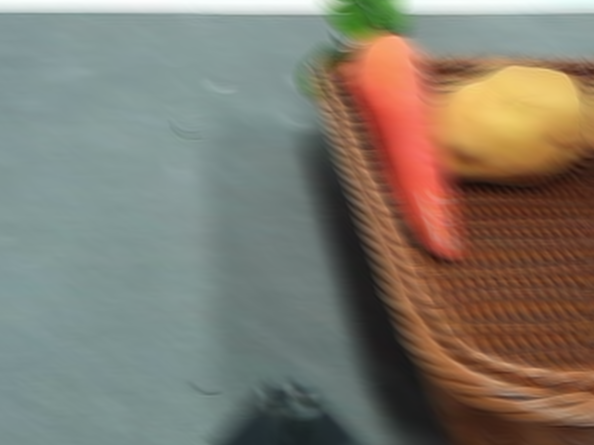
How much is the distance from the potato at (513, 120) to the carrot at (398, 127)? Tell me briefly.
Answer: roughly 6.2 centimeters
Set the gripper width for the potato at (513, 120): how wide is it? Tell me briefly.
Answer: Somewhere near 8.5 centimeters.
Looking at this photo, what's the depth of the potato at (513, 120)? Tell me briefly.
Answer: 40.1 centimeters from the camera.
